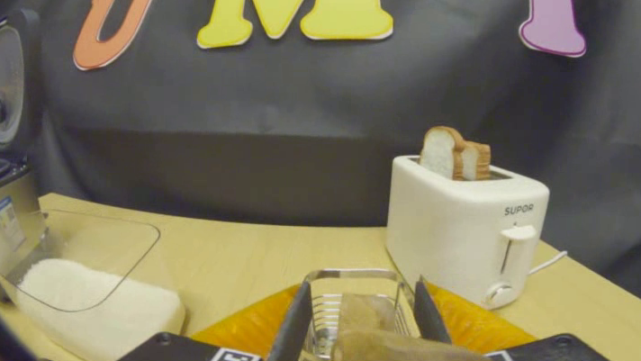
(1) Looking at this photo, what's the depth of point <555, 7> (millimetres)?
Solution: 291 mm from the camera.
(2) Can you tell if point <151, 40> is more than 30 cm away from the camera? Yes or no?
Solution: yes
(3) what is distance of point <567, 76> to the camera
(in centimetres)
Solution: Its depth is about 34.0 cm.
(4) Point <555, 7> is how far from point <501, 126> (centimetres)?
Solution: Roughly 27.4 cm.
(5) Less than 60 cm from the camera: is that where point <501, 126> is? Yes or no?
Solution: yes
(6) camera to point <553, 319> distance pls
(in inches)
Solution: I'd say 8.4 in.
